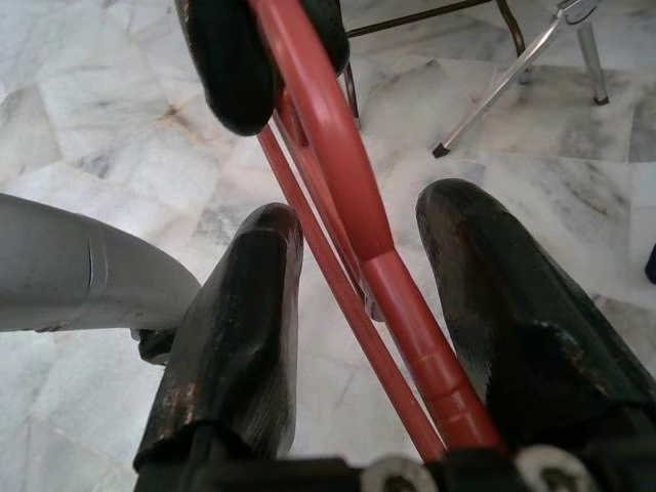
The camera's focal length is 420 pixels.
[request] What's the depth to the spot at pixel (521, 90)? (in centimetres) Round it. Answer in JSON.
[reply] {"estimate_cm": 103}
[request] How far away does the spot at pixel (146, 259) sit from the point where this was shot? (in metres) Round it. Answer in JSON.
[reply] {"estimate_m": 0.36}
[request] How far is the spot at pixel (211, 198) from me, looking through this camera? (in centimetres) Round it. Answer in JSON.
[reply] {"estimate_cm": 97}
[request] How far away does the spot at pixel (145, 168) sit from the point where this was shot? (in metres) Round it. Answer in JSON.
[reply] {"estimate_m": 1.02}
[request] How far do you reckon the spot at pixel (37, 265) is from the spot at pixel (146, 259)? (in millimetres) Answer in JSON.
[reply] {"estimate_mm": 102}
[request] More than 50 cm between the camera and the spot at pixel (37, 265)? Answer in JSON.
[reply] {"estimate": false}
